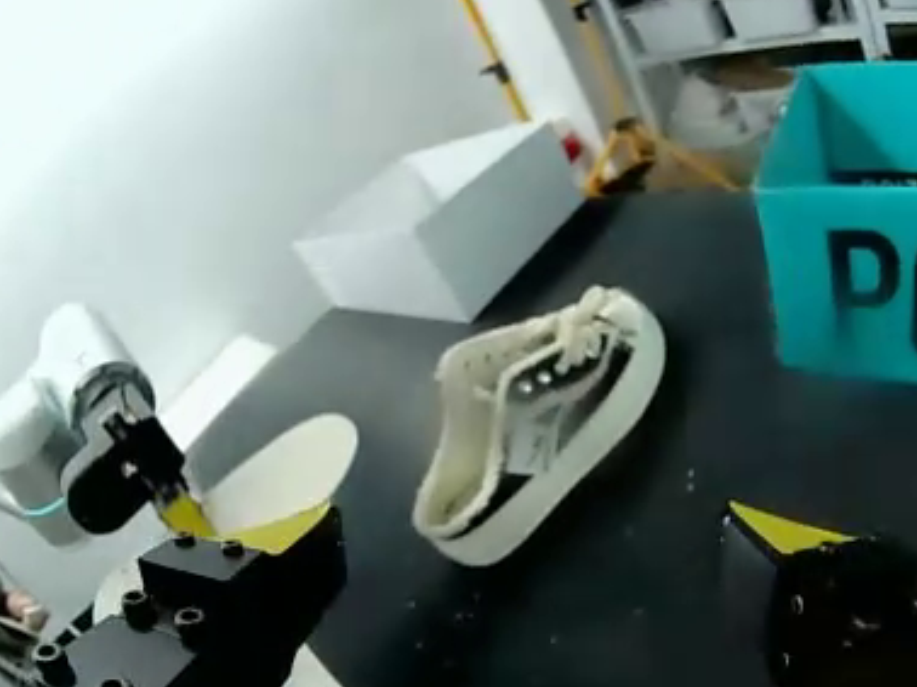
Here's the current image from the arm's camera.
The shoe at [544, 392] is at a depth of 35 cm.
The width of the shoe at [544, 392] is 14 cm.
